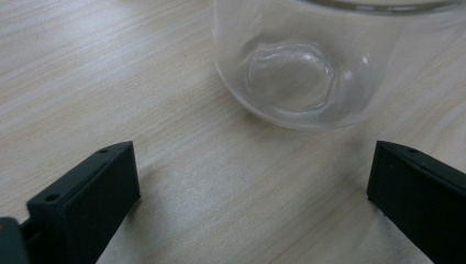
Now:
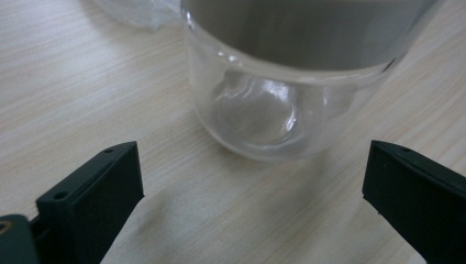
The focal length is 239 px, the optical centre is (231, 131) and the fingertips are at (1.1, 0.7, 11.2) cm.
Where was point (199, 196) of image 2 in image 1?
[222, 168]
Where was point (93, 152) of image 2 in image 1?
[107, 119]
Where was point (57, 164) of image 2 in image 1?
[69, 132]
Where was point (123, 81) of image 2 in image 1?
[137, 43]
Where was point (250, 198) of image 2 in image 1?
[279, 171]
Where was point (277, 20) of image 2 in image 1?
out of view
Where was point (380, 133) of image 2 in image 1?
[432, 101]
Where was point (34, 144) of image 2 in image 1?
[45, 111]
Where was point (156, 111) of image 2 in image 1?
[173, 75]
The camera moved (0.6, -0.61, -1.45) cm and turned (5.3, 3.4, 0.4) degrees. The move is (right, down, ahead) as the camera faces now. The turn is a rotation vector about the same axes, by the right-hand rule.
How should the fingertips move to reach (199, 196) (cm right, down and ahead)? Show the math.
In image 1: (222, 168)
Lens distortion: small
Without the rotation = (222, 168) rotated by (-5.3, -3.4, -0.4) degrees = (208, 191)
Disparity in x = 208 - 199 = 9 px, too small to triangulate
Depth ~ 11.8 cm
Right of the camera = (x - centre x) * depth / focal length = (199 - 231) * 11.8 / 239 = -1.6 cm
Down from the camera = (y - centre y) * depth / focal length = (196 - 131) * 11.8 / 239 = 3.2 cm
Offset = (right, down, depth) - fingertips = (-1.6, 3.2, 11.8) - (1.1, 0.7, 11.2) = (-2.7, 2.5, 0.6) cm
Between the fingers? no
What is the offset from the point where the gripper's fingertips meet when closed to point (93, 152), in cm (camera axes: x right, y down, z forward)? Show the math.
In image 1: (107, 119)
Lens distortion: small
Without the rotation = (107, 119) rotated by (-5.3, -3.4, -0.4) degrees = (88, 142)
Disparity in y = 142 - 152 = -10 px
Pixels from centre = 142 - 131 = 11 px
Depth = (focal length * move down - pixels from centre * move ahead) / disparity = (239 * (-0.61) - 11 * (-1.45)) / (-10) = (-145.79 - (-15.95)) / (-10) = -129.84 / (-10) = 13.0 cm
Right of the camera = (x - centre x) * depth / focal length = (93 - 231) * 13.0 / 239 = -7.5 cm
Down from the camera = (y - centre y) * depth / focal length = (152 - 131) * 13.0 / 239 = 1.1 cm
Offset = (right, down, depth) - fingertips = (-7.5, 1.1, 13.0) - (1.1, 0.7, 11.2) = (-8.6, 0.4, 1.8) cm
Between the fingers? no
